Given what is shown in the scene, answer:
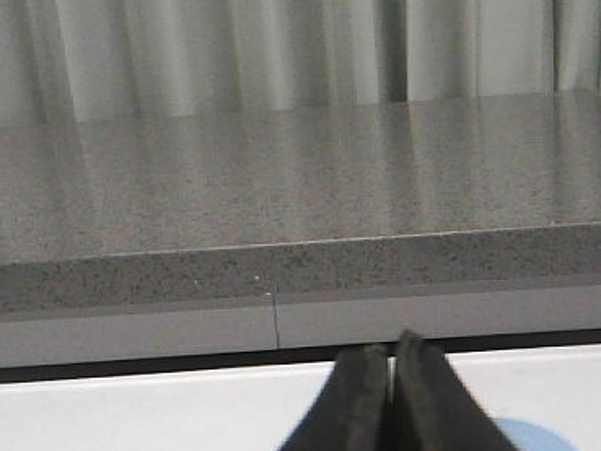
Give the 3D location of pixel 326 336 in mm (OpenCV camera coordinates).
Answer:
(20, 83, 600)

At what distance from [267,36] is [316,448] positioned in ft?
3.584

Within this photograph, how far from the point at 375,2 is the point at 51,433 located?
771 millimetres

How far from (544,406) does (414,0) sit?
0.750 m

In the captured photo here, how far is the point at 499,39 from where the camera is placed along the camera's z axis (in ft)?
3.682

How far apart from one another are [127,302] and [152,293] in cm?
2.0

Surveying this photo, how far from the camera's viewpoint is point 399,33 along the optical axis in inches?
45.63

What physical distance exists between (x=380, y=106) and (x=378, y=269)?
58.9cm

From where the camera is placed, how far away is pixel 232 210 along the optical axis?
2.202 ft

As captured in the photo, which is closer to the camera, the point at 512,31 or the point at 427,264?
the point at 427,264

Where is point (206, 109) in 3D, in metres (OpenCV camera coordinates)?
(-0.137, -0.170, 1.194)

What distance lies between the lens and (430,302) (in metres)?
0.582

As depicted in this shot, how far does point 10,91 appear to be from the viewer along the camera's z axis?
1209 mm

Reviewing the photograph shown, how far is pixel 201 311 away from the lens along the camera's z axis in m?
0.604

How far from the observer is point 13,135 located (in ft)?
3.750

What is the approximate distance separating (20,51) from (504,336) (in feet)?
2.901

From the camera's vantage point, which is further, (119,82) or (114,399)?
(119,82)

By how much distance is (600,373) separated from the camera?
0.535 m

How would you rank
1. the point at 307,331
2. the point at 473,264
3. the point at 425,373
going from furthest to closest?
the point at 307,331
the point at 473,264
the point at 425,373

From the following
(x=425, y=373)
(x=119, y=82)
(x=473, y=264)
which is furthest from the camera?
(x=119, y=82)

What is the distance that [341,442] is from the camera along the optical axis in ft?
0.302

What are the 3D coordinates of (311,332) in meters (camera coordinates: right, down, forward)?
(0.009, 0.080, 0.601)

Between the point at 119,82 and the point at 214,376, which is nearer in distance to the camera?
the point at 214,376
